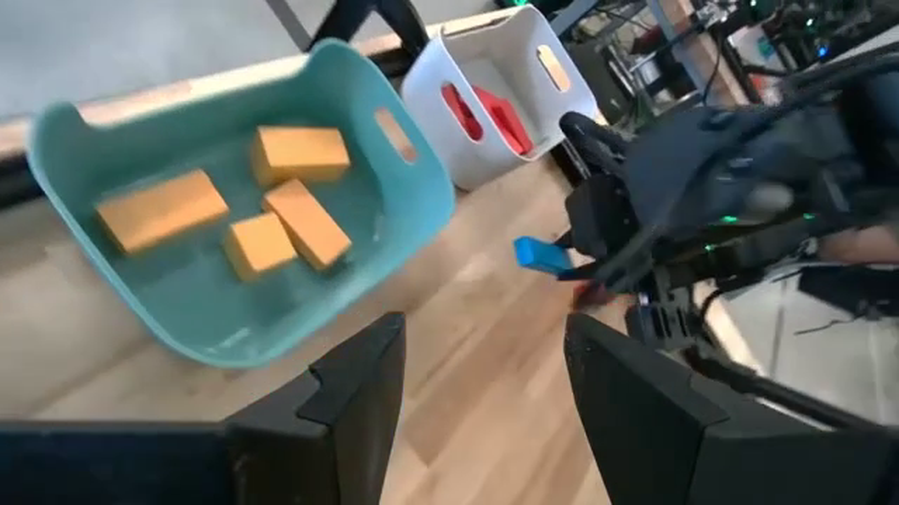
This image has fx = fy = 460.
How much more forward travel do the fingers need to be level with the blue bar block (inches)? Leave out the unit.
9.7

How much more forward travel do the fingers need to be level with the teal bin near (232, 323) (inches)? Leave out the unit.
5.9

What lateral offset separates the teal bin from the gripper's fingertips (inches)? Leave out the unit. Count right as positive.
-5.7

How far apart sideways are the gripper tips and the blue bar block, and in what direction (inches)? Leave out the unit. Count right as positive.
2.4

